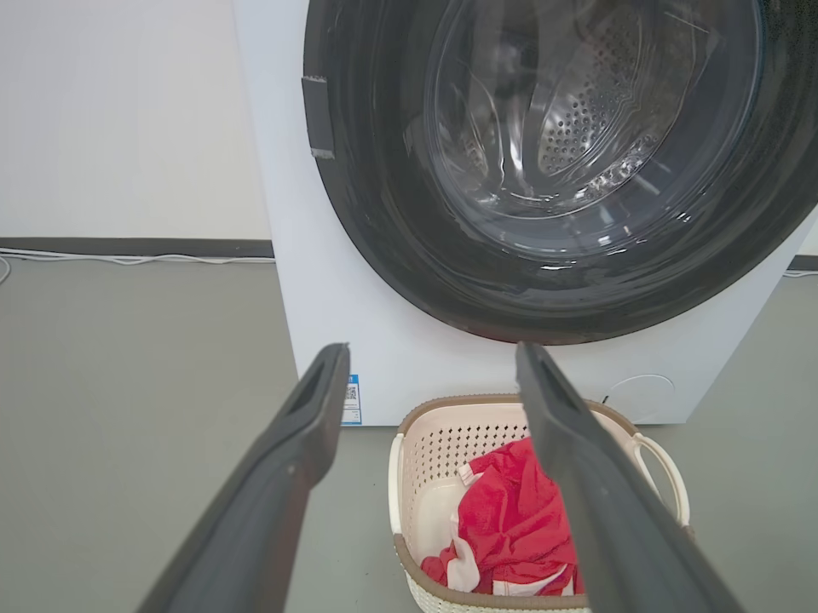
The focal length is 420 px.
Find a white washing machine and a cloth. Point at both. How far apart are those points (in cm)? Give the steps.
White washing machine: pixel (552, 163), depth ≈ 44.6 cm
Cloth: pixel (510, 554), depth ≈ 45.7 cm
Difference in the image plane ≈ 42.7 cm
Depth difference = 45.7 - 44.6 = 1.1 cm
Distance = √(difference in the image plane² + depth difference²) = √(42.7² + 1.1²) = 42.7 cm
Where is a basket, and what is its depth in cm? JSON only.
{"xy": [457, 426], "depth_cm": 56.2}
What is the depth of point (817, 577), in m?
0.52
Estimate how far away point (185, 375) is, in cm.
76.5
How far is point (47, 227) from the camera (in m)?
1.08
